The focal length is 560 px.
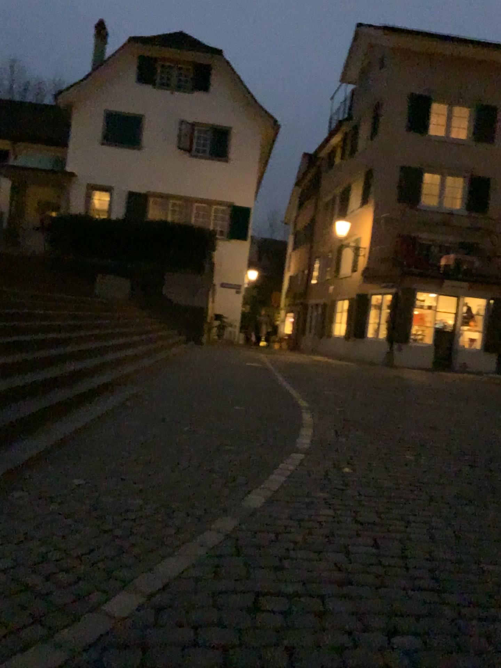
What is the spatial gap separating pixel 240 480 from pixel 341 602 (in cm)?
180

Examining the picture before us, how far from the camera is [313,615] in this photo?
8.07 feet

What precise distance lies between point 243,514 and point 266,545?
1.58ft

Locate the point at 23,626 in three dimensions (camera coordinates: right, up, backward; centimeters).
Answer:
(-89, -117, -218)

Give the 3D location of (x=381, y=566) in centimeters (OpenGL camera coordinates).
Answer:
(71, -129, -300)

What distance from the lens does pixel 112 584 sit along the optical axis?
2566 millimetres

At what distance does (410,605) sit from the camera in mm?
2619

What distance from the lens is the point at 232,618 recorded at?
7.86 feet

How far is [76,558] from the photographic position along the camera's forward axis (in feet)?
8.99

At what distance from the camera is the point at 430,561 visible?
3.13 metres

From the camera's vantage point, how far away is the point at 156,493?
148 inches

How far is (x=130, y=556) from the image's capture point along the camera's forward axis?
285cm

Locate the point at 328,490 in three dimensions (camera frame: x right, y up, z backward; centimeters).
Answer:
(60, -125, -424)

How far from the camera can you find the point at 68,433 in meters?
4.78
